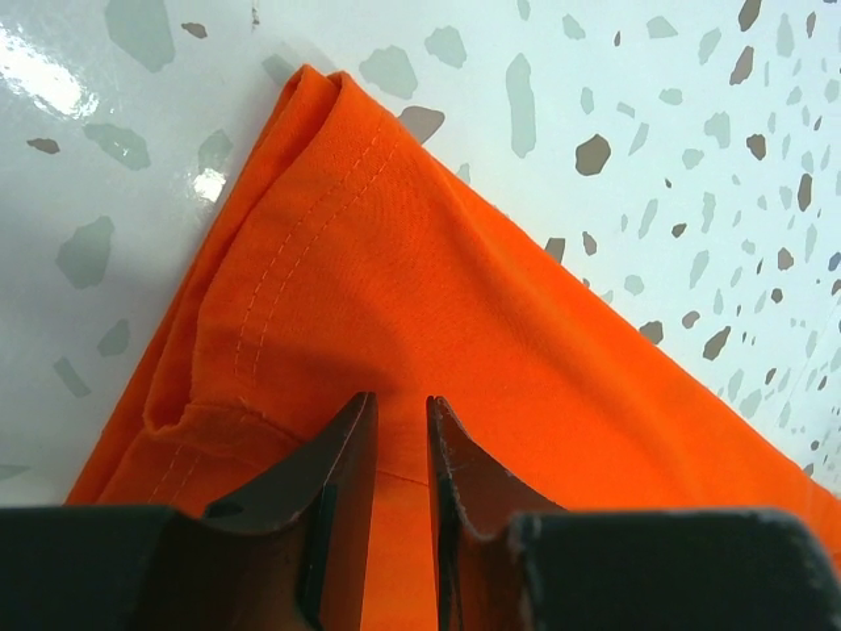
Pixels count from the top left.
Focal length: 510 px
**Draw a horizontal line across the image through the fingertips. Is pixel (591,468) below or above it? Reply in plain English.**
In the image, pixel (591,468) is below the fingertips.

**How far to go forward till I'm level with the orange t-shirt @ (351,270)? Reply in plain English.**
I'd say 0.025 m.

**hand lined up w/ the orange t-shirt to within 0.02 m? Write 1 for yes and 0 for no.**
0

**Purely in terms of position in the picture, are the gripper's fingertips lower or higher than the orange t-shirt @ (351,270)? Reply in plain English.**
In the picture, the gripper's fingertips appear lower than the orange t-shirt @ (351,270).

